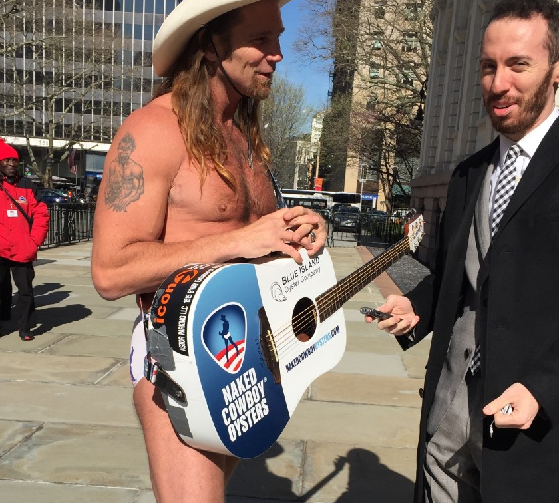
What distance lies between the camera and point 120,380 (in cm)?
534

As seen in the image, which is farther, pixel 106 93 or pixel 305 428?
pixel 106 93

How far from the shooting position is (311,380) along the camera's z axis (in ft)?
6.74

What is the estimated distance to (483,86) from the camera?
1.80m

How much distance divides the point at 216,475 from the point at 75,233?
17.6 m

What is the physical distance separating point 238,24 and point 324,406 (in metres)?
3.62

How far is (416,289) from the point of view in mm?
2323

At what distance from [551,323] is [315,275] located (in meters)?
0.75

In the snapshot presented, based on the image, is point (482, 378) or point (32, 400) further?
point (32, 400)

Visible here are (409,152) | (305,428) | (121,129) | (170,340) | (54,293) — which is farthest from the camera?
(409,152)

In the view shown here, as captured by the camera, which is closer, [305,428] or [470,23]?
[305,428]

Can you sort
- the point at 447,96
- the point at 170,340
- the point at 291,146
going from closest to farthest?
the point at 170,340 < the point at 447,96 < the point at 291,146

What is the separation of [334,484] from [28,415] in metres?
2.33

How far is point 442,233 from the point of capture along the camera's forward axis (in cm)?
222

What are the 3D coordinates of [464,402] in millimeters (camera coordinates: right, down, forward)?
(592, 483, 1953)

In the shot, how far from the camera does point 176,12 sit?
6.08 ft

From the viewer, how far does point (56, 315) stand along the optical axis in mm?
7936

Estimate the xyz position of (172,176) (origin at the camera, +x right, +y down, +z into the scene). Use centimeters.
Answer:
(-33, -23, 181)

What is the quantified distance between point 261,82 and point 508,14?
76cm

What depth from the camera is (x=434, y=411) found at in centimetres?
208

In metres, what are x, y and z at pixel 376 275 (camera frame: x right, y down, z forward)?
(0.40, 0.10, 2.51)

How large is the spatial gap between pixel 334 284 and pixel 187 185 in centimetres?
69

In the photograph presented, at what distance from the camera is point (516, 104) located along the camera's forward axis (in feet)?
5.76
